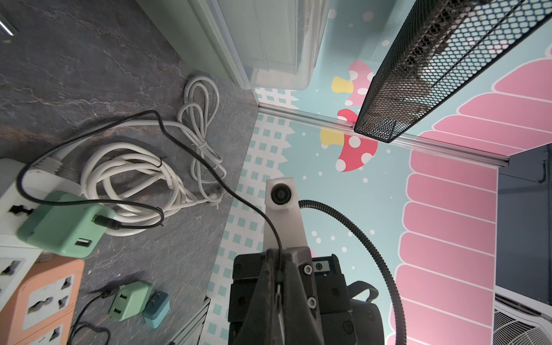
<question>How far into the scene is pixel (x=191, y=258), counting from the camera?</question>
<answer>50.8 centimetres</answer>
<question>What's the as-the-crow-flies distance from pixel (x=405, y=186) to pixel (x=134, y=230)?</question>
<answer>82.2 centimetres</answer>
<question>How far back from the lens is pixel (x=405, y=186)?</question>
<answer>73.1 centimetres</answer>
